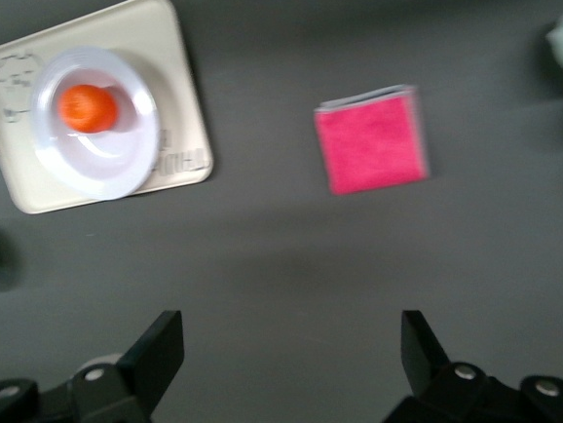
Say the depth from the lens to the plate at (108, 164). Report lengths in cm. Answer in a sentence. The distance between the lens and the plate at (108, 164) is 59.4 cm.
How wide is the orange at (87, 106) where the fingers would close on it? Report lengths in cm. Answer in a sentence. The real-world width of the orange at (87, 106) is close to 8.2 cm.
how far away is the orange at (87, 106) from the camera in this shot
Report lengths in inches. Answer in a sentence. From the lens, the orange at (87, 106) is about 20.5 in away.
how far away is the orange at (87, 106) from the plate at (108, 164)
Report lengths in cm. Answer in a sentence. The segment joining the plate at (108, 164) and the orange at (87, 106) has a length of 10.6 cm.
